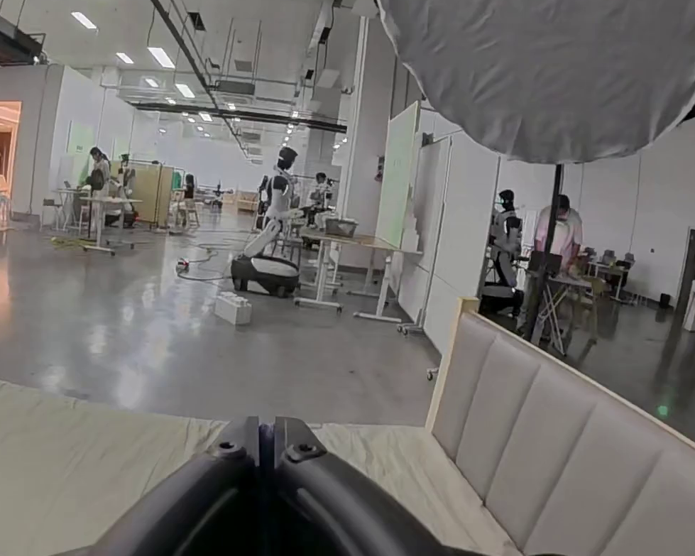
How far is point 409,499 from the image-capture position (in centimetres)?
78.0

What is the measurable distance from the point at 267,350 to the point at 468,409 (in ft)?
6.630

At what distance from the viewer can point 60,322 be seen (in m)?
2.354

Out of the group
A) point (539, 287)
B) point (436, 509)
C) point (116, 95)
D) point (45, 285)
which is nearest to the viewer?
point (436, 509)

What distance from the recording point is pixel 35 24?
454.5 centimetres

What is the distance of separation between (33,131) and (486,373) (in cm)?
733.8

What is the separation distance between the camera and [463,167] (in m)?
2.980

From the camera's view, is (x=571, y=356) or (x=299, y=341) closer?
(x=299, y=341)

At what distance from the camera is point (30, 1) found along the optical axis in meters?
4.163

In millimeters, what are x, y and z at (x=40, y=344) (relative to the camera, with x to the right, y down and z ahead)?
(-1842, 444, 1950)

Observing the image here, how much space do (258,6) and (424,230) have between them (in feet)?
16.879

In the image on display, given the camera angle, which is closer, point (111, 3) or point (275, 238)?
point (275, 238)

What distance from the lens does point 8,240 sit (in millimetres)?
4162

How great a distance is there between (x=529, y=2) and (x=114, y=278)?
4.162m

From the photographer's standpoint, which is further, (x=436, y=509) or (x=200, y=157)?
(x=200, y=157)

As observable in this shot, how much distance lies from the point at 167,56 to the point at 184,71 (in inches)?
16.57

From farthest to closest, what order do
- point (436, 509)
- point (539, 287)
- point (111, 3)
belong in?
point (111, 3) > point (539, 287) > point (436, 509)

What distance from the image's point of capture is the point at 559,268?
11.665 feet

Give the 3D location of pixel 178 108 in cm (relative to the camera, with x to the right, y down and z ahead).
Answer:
(-276.8, -285.6, 594.5)

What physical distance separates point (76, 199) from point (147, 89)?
2.382 meters

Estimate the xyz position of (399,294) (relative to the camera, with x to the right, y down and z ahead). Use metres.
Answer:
(0.569, 0.180, 4.405)

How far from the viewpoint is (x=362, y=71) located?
216.03 inches

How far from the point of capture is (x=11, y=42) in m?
4.063
